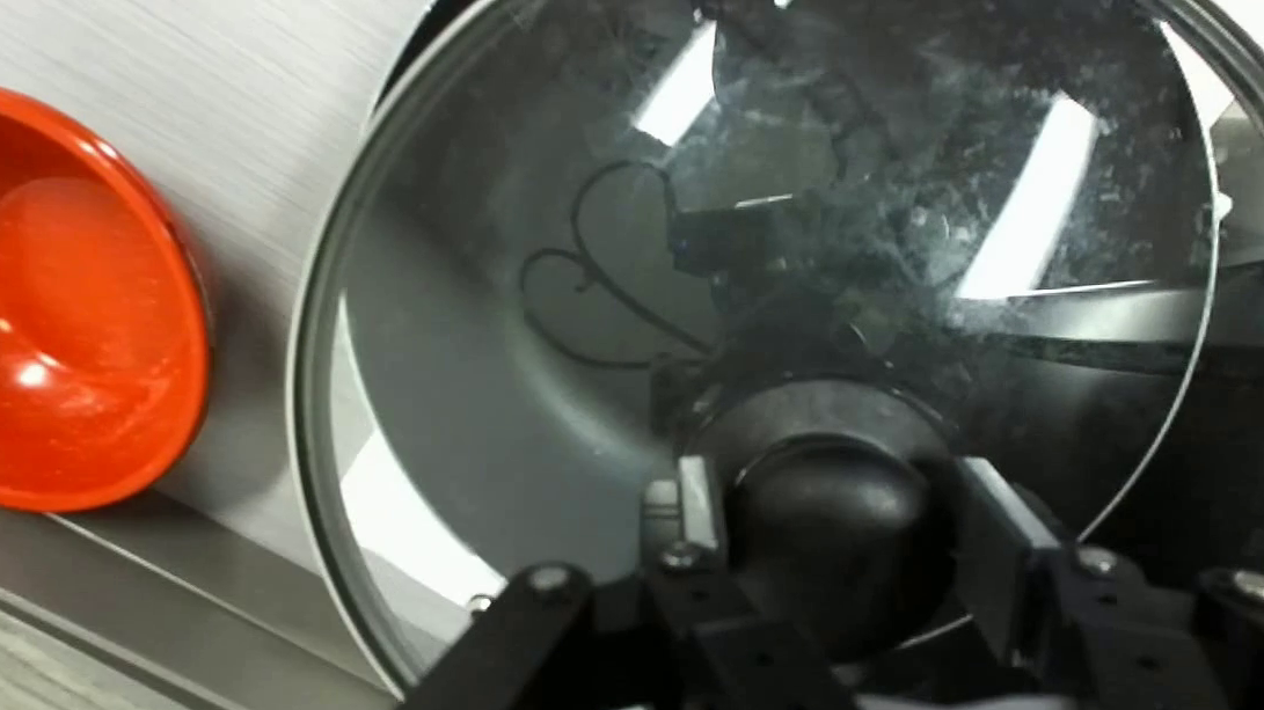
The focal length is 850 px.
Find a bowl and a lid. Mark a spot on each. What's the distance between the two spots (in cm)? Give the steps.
Bowl: pixel (64, 306), depth ≈ 36.4 cm
Lid: pixel (811, 291), depth ≈ 17.4 cm
Difference in the image plane ≈ 29.0 cm
Depth difference = 36.4 - 17.4 = 19.0 cm
Straight-line distance = √(difference in the image plane² + depth difference²) = √(29.0² + 19.0²) = 34.7 cm
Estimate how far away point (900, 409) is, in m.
0.156
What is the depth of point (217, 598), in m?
0.367
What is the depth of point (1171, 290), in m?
0.176
